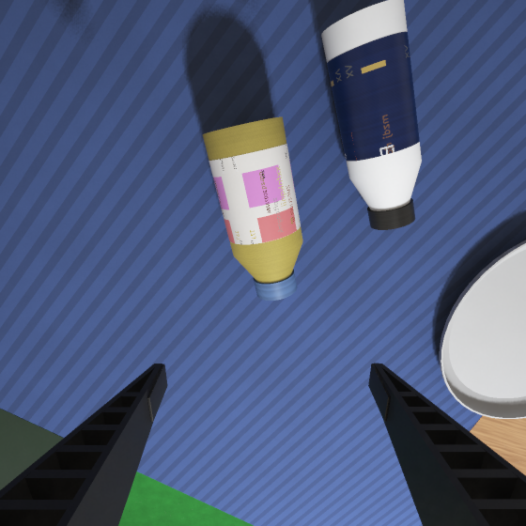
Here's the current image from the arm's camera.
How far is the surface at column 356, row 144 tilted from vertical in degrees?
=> 30
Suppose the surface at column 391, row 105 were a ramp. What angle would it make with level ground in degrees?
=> 1
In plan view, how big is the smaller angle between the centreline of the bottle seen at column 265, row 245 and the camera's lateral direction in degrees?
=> 78
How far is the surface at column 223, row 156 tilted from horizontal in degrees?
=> 38
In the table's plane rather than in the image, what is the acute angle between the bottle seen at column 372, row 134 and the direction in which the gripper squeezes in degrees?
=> 73
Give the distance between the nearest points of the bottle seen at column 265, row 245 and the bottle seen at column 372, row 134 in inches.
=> 1.4
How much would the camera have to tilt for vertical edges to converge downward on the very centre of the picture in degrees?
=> 21
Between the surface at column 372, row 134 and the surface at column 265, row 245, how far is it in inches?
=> 3.5
